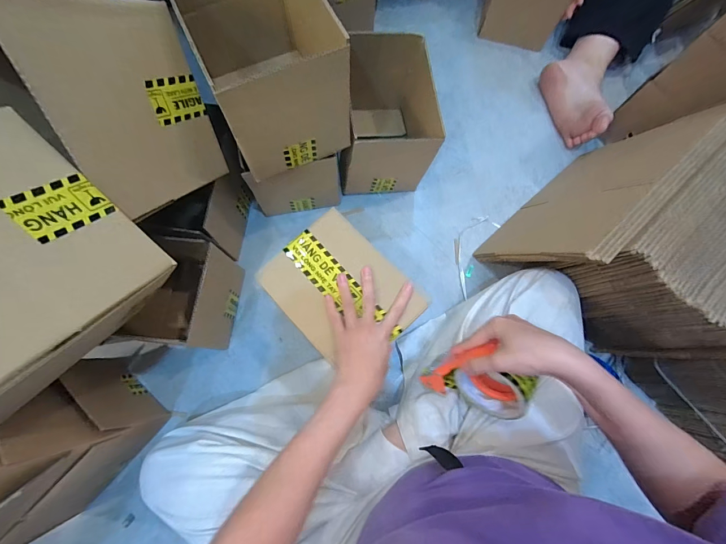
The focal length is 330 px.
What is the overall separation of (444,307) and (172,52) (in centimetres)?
55.4

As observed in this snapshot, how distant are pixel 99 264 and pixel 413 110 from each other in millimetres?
555

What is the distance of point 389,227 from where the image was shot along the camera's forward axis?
674 mm

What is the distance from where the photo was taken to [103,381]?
48.7cm

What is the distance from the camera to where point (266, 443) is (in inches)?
18.55

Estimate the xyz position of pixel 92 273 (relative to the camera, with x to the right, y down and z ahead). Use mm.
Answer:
(-245, 2, 301)

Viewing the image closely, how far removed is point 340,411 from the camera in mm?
376

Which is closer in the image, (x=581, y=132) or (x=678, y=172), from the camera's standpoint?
(x=678, y=172)

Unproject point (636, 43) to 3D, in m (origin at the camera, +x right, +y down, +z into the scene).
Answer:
(0.602, -0.505, 0.734)

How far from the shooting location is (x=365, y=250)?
46.7 cm

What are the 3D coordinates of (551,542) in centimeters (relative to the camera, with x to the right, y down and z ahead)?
(13.7, 19.7, 24.2)

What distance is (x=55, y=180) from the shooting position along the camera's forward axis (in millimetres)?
300

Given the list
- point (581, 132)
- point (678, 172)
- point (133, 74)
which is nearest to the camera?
point (133, 74)

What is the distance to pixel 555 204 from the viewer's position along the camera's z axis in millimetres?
589

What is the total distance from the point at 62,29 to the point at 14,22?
36mm

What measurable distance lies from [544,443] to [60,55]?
2.273 ft

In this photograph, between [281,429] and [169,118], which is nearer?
[169,118]

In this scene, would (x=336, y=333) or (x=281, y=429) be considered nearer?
(x=336, y=333)

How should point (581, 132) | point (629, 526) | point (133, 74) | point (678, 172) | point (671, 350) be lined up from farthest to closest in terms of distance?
point (581, 132), point (671, 350), point (678, 172), point (133, 74), point (629, 526)

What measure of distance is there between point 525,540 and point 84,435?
1.547ft

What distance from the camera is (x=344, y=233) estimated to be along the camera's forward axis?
0.472 meters

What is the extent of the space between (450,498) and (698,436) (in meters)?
0.522

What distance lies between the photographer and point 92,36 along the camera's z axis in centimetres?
31.6
